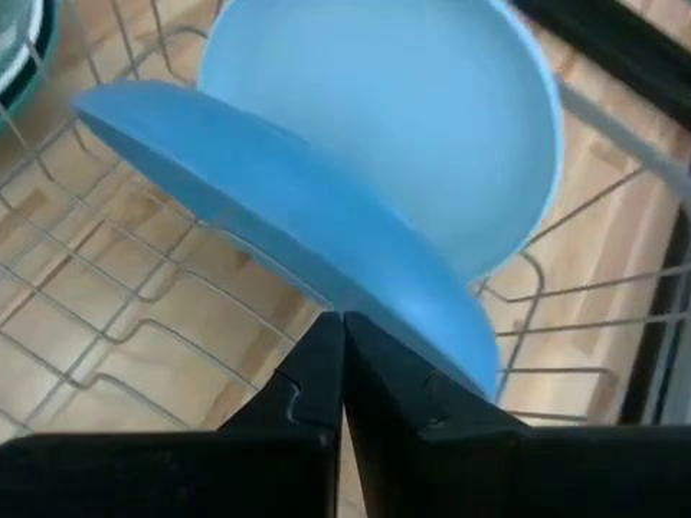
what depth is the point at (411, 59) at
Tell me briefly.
Estimated at 20.1 cm.
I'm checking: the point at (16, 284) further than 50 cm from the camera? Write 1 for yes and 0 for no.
0
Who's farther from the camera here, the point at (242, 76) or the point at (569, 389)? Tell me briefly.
The point at (569, 389), I'd say.
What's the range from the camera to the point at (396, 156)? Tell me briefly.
22.8 cm or so.
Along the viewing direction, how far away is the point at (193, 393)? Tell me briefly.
Its depth is about 25.8 cm.
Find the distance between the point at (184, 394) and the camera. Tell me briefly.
I'd estimate 25.7 cm.
